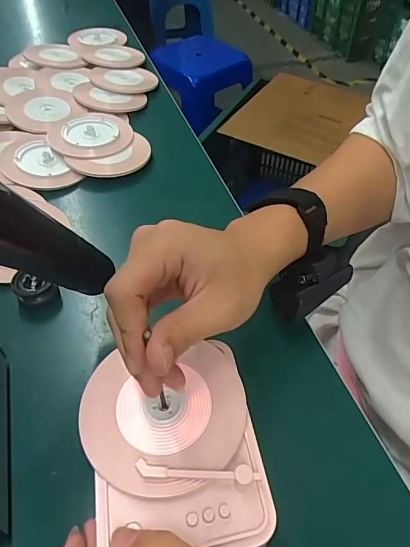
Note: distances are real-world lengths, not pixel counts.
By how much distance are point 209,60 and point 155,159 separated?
0.926 m

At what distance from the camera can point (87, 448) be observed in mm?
254

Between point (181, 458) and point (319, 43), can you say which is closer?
point (181, 458)

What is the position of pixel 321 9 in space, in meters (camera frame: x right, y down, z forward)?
(0.634, -1.436, 2.190)

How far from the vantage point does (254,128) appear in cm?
108.9

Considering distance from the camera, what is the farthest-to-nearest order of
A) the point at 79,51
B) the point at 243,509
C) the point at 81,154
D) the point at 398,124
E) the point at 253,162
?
the point at 253,162, the point at 79,51, the point at 81,154, the point at 398,124, the point at 243,509

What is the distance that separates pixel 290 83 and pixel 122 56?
70.1 centimetres

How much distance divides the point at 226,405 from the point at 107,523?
9.2 centimetres

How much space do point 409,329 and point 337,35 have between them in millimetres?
2176

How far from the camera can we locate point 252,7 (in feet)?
7.673

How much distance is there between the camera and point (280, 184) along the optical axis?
1496 millimetres

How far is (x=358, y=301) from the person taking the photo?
425mm

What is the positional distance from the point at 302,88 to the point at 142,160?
0.897 meters

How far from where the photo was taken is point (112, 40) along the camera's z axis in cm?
70.8

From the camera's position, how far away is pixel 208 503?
0.243m

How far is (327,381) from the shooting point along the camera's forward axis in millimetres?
331

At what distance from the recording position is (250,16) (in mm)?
2251

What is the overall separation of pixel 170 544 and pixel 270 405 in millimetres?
131

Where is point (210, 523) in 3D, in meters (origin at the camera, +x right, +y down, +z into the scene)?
(0.003, 0.136, 0.236)

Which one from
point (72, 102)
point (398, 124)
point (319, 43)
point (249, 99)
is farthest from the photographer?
point (319, 43)

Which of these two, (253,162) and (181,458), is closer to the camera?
(181,458)

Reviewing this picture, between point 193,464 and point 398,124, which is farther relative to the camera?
point 398,124

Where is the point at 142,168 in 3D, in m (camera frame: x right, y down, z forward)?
(-0.074, -0.125, 0.491)
